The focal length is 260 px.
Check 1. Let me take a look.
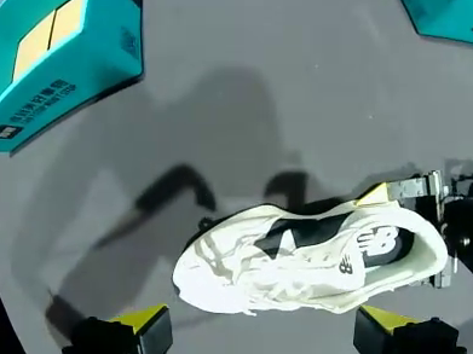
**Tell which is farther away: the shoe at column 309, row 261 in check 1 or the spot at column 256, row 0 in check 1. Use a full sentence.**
Of the shoe at column 309, row 261 in check 1 and the spot at column 256, row 0 in check 1, the more remote from the camera is the spot at column 256, row 0 in check 1.

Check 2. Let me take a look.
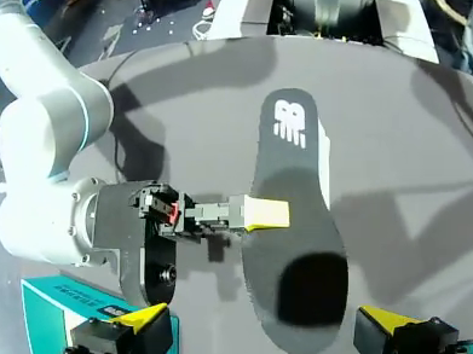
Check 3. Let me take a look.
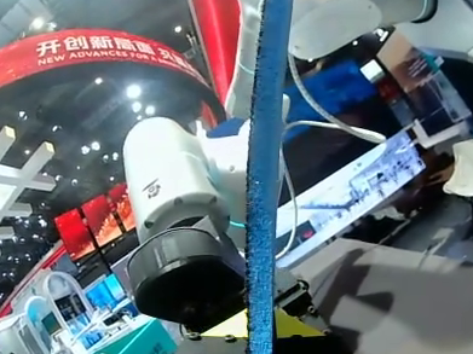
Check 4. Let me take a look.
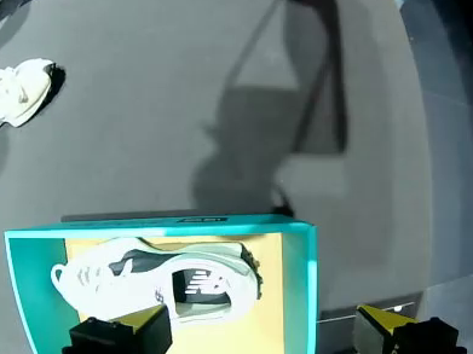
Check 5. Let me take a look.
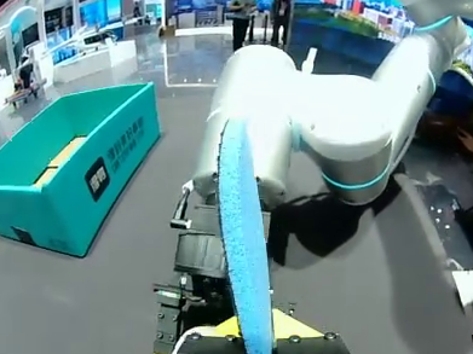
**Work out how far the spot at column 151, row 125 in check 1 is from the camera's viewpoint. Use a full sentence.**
The picture puts the spot at column 151, row 125 in check 1 at a depth of 33cm.

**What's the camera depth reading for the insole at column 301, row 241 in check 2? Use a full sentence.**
The insole at column 301, row 241 in check 2 sits 20cm from the camera.

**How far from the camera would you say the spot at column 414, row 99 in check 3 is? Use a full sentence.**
Relative to the camera, the spot at column 414, row 99 in check 3 sits at a depth of 412cm.

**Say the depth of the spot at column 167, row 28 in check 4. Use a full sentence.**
The estimated depth of the spot at column 167, row 28 in check 4 from the camera is 39cm.

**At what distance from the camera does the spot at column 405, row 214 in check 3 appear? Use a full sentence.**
The spot at column 405, row 214 in check 3 appears at a camera distance of 266cm.

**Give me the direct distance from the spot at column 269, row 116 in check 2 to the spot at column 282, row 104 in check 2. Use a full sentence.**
The spot at column 269, row 116 in check 2 and the spot at column 282, row 104 in check 2 are 2cm apart.

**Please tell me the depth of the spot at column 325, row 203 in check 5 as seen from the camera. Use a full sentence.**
Looking through the camera, the spot at column 325, row 203 in check 5 is about 43cm away.

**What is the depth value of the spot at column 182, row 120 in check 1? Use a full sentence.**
Relative to the camera, the spot at column 182, row 120 in check 1 sits at a depth of 32cm.

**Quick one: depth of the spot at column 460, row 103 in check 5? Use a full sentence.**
The spot at column 460, row 103 in check 5 sits 210cm from the camera.

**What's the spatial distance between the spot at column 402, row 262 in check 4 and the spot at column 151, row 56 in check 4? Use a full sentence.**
The real-world distance between the spot at column 402, row 262 in check 4 and the spot at column 151, row 56 in check 4 is approximately 55cm.

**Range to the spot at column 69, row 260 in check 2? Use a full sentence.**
The camera's distance to the spot at column 69, row 260 in check 2 comes out to 22cm.

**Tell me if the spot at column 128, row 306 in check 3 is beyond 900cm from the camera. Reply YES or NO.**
NO

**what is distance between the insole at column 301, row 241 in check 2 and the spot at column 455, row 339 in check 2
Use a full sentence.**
The distance separating the insole at column 301, row 241 in check 2 and the spot at column 455, row 339 in check 2 is roughly 16cm.

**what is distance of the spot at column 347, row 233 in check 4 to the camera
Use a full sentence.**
The spot at column 347, row 233 in check 4 lies at roughly 36cm from the camera.

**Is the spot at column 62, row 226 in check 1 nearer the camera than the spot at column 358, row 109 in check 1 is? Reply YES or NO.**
NO

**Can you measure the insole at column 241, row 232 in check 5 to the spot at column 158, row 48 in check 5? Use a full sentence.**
The distance separating the insole at column 241, row 232 in check 5 and the spot at column 158, row 48 in check 5 is roughly 597cm.

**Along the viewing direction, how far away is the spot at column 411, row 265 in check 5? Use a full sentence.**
From the lens, the spot at column 411, row 265 in check 5 is about 32cm away.

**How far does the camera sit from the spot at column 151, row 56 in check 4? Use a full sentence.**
The spot at column 151, row 56 in check 4 lies at roughly 38cm from the camera.

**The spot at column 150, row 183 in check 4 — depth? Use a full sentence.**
The distance from the camera to the spot at column 150, row 183 in check 4 is 36cm.

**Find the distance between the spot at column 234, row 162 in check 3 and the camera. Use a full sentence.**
The spot at column 234, row 162 in check 3 sits 32cm from the camera.

